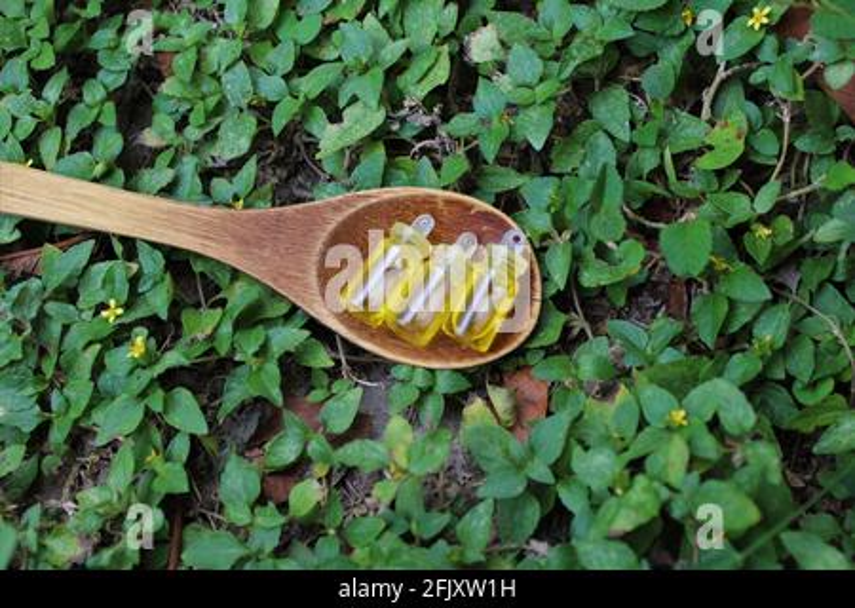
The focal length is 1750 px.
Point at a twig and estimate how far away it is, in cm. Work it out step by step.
Location: (785, 139)
Endpoints: (772, 181), (787, 101)
Size in pixels = √((787 - 772)² + (181 - 101)²) = 81 px
Physical size ≈ 2.8 cm
Depth = focal length × physical size / size in pixels = 1750 × 2.8 / 81 = 60.5 cm
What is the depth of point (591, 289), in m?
0.605
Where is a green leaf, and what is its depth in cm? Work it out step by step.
Location: (722, 405)
Endpoints: (692, 390), (755, 422)
Size in pixels = √((755 - 692)² + (422 - 390)²) = 71 px
Physical size ≈ 2.2 cm
Depth = focal length × physical size / size in pixels = 1750 × 2.2 / 71 = 54.2 cm
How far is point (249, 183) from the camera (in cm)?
62.3
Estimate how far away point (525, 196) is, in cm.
61.0
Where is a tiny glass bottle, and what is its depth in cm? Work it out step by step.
Location: (489, 293)
Endpoints: (464, 344), (517, 230)
Size in pixels = √((517 - 464)² + (344 - 230)²) = 126 px
Physical size ≈ 4.3 cm
Depth = focal length × physical size / size in pixels = 1750 × 4.3 / 126 = 59.7 cm
